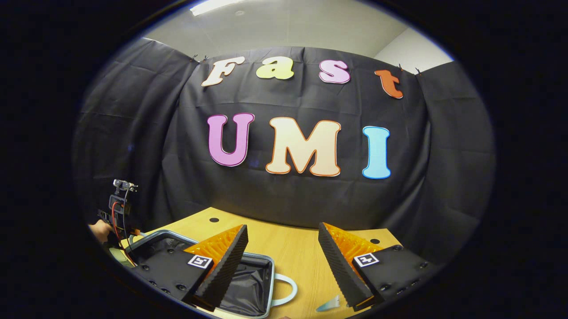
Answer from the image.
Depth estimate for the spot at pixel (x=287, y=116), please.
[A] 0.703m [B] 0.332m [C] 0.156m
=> A
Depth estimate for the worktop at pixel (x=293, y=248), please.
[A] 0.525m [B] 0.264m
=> A
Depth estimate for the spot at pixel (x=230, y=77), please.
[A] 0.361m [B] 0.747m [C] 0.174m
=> B
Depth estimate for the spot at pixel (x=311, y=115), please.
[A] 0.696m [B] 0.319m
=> A
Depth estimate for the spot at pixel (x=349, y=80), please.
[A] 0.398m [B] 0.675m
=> B
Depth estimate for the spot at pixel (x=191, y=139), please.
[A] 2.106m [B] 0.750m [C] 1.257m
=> B
